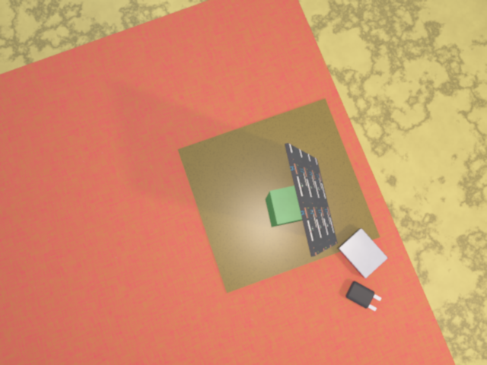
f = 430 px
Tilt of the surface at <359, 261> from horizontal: 0 degrees
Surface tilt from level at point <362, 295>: 0 degrees
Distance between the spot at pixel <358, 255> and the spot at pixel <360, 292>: 0.07m
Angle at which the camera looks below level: 82 degrees
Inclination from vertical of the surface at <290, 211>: 90 degrees
